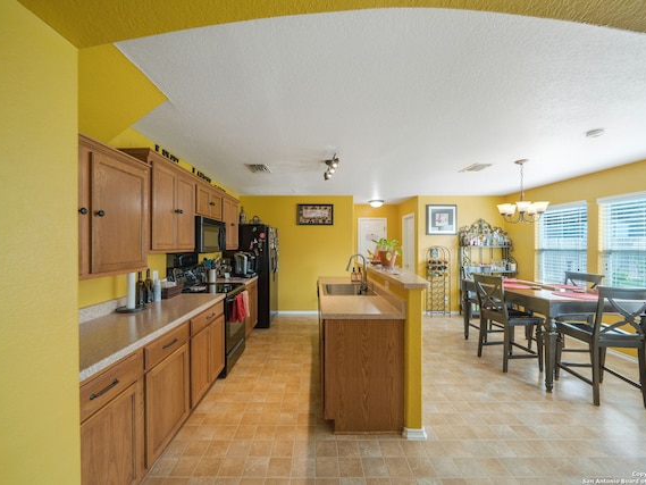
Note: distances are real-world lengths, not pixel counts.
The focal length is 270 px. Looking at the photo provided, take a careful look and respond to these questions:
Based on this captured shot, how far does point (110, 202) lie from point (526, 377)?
13.2 feet

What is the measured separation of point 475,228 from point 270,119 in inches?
193

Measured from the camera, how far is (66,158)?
846mm

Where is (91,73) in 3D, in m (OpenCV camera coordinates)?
(-1.23, -0.89, 1.40)

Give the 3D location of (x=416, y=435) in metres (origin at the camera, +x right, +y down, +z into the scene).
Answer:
(0.66, 1.39, 1.96)

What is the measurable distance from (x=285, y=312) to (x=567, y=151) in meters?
4.85

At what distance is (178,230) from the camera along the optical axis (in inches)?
98.8

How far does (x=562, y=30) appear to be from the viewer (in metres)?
1.29

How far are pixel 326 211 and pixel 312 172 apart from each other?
1867 mm

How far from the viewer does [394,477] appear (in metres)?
1.64

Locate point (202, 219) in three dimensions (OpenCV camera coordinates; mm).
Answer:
(-1339, -252, 2958)

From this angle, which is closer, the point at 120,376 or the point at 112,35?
the point at 112,35

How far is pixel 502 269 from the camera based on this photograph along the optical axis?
5.19 metres

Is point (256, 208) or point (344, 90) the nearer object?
point (344, 90)

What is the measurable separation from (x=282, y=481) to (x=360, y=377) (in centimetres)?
78

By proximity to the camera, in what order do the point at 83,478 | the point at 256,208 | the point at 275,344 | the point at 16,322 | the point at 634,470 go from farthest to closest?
1. the point at 256,208
2. the point at 275,344
3. the point at 634,470
4. the point at 83,478
5. the point at 16,322

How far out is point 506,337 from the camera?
3.06 metres

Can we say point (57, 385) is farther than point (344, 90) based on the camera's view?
No

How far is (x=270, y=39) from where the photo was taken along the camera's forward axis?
1.30m

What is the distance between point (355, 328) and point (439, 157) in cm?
226

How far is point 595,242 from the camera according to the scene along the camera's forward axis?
3.80 meters

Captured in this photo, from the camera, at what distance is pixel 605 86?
1732 mm

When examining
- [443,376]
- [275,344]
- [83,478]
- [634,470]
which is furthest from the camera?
[275,344]
